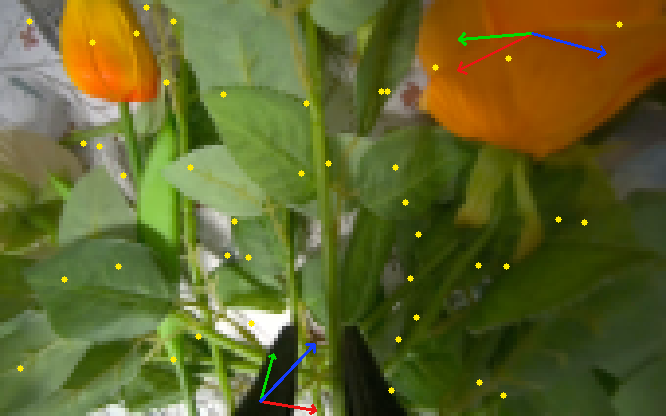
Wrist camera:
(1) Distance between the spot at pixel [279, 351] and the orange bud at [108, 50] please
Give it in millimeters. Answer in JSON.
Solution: {"result_mm": 134}
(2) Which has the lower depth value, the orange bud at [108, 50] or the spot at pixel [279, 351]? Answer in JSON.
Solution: {"result": "spot at pixel [279, 351]"}
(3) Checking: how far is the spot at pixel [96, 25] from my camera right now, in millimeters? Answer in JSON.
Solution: {"result_mm": 97}
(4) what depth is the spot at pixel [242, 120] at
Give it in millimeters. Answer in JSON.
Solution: {"result_mm": 82}
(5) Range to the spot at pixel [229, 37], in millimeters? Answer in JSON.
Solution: {"result_mm": 78}
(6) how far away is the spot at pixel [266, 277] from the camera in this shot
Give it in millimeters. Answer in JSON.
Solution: {"result_mm": 131}
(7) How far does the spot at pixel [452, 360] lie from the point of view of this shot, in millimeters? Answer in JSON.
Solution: {"result_mm": 110}
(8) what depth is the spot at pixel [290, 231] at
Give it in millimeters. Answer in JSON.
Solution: {"result_mm": 119}
